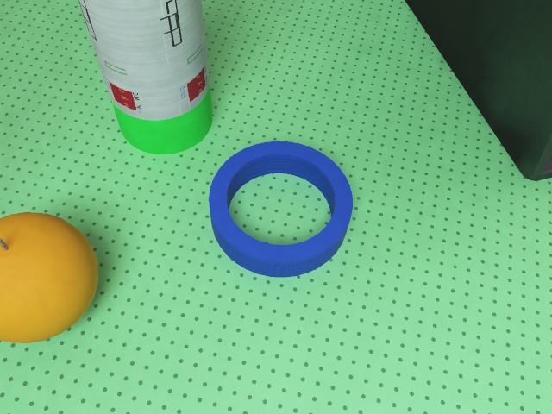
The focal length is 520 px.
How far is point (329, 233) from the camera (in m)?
0.349
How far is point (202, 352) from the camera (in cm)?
32.8
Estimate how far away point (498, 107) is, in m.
0.410
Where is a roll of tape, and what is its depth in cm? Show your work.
Position in the image: (287, 164)
Endpoints: (210, 209), (352, 209)
Apparent size = 352 - 210 = 142 px
Physical size ~ 9.8 cm
Depth = focal length * physical size / apparent size = 520 * 9.8 / 142 = 35.9 cm
